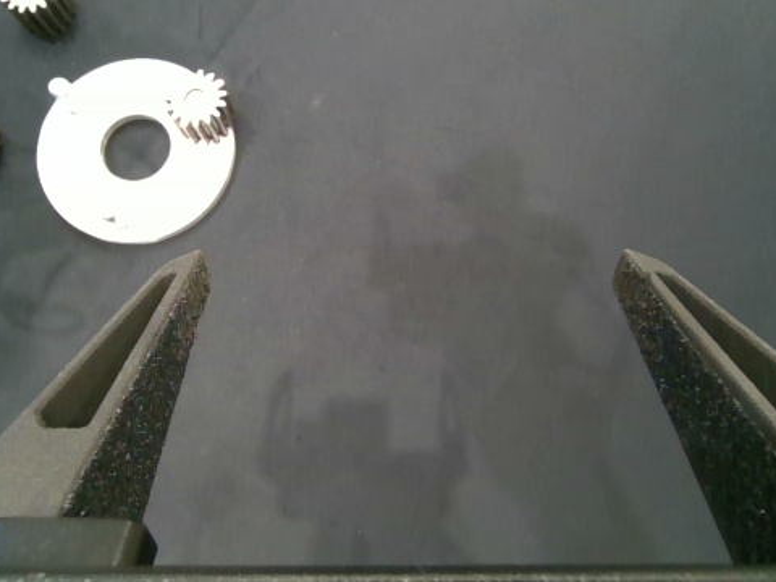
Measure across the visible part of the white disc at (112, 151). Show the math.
Physical size: about 13.9 cm
Edge pixels: (37, 151), (235, 151)
Size in the image = 235 - 37 = 198 px
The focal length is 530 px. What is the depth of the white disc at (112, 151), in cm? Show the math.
Depth = focal length * physical size / size in the image = 530 * 13.9 / 198 = 37.2 cm
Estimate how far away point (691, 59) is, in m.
0.394
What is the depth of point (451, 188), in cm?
37.3
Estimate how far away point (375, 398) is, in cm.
34.7
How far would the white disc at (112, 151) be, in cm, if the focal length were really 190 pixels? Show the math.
Depth = focal length * physical size / size in the image = 190 * 13.9 / 198 = 13.3 cm
